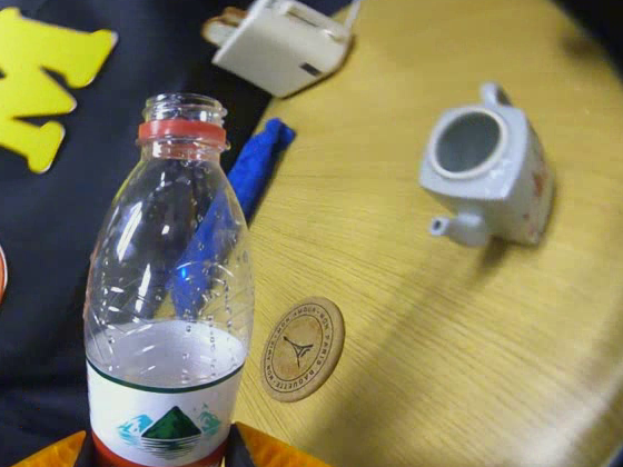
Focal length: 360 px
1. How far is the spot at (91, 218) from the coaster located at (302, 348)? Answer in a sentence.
The actual distance between the spot at (91, 218) and the coaster located at (302, 348) is close to 49 cm.
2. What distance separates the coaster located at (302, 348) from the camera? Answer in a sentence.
Measured from the camera, the coaster located at (302, 348) is 25 cm away.
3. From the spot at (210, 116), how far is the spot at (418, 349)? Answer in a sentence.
The distance from the spot at (210, 116) to the spot at (418, 349) is 16 cm.
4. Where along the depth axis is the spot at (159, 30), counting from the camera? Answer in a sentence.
Measured from the camera, the spot at (159, 30) is 53 cm away.
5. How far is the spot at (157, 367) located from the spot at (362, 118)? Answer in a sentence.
A string stretched from the spot at (157, 367) to the spot at (362, 118) would measure 33 cm.
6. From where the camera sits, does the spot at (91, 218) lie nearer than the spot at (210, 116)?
No.
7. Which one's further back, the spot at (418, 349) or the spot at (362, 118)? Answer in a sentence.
Of the spot at (418, 349) and the spot at (362, 118), the one with the larger depth is the spot at (362, 118).
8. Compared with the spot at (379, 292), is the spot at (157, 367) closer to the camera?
Yes.
